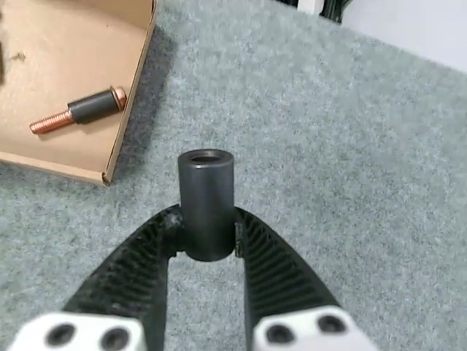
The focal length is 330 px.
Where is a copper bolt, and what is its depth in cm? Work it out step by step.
Position in the image: (109, 102)
Edges: (31, 130), (125, 95)
Apparent size = √((125 − 31)² + (130 − 95)²) = 100 px
Real size ≈ 7.5 cm
Depth = focal length × real size ÷ apparent size = 330 × 7.5 ÷ 100 = 24.8 cm
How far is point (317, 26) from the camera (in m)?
0.324
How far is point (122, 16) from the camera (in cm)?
27.4
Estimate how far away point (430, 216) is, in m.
0.320
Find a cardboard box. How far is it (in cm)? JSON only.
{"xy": [68, 49], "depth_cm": 27.2}
